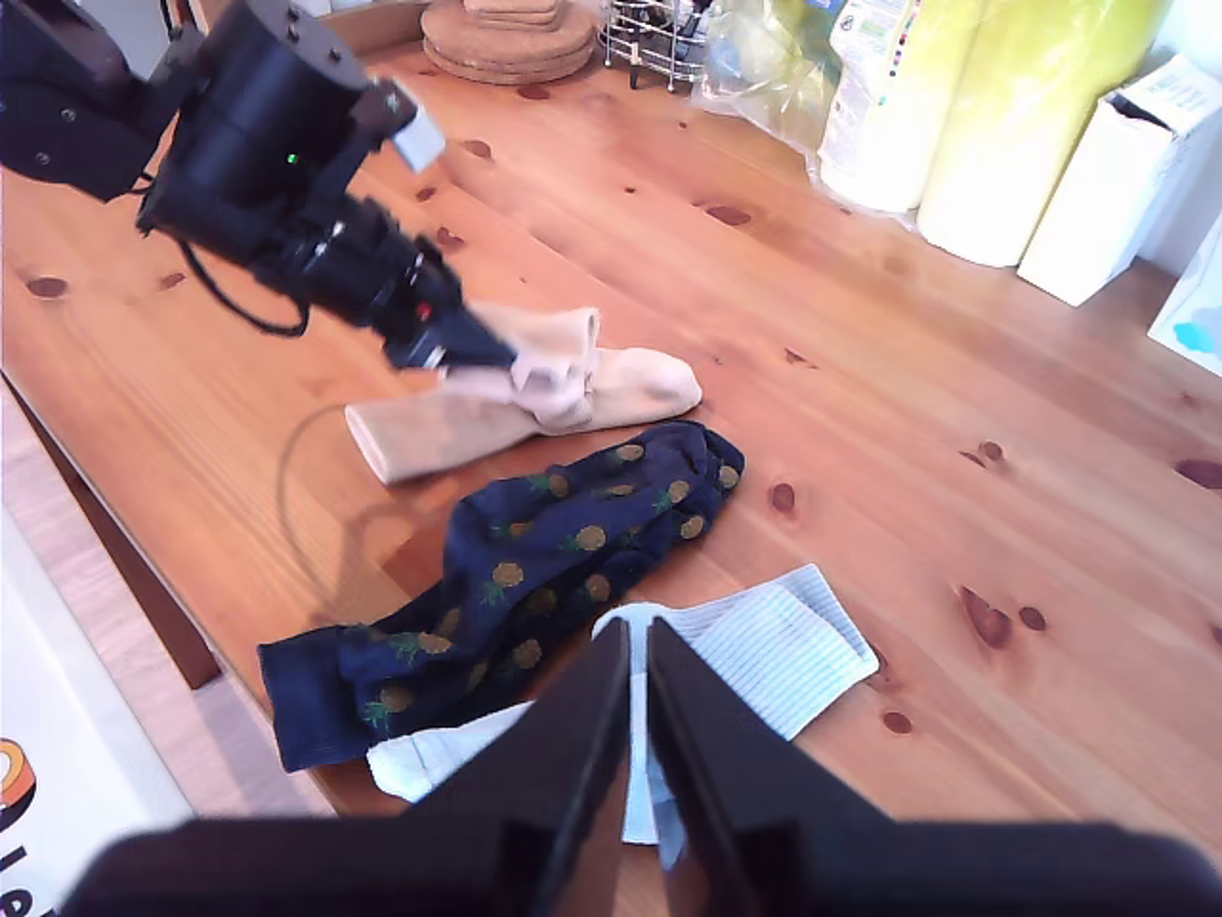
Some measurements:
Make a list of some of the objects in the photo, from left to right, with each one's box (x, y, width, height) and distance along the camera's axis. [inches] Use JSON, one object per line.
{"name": "white cardboard box", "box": [0, 508, 193, 407], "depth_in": 14.6}
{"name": "light blue sock", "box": [369, 565, 509, 279], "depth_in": 16.9}
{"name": "wire basket", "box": [598, 0, 110, 92], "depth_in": 35.4}
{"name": "clear plastic bag", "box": [695, 0, 474, 266], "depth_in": 26.3}
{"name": "paper towel roll", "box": [819, 0, 166, 212], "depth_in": 25.9}
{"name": "paper towel roll", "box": [918, 0, 251, 266], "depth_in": 24.2}
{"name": "white cardboard box", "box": [1018, 55, 204, 251], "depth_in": 25.1}

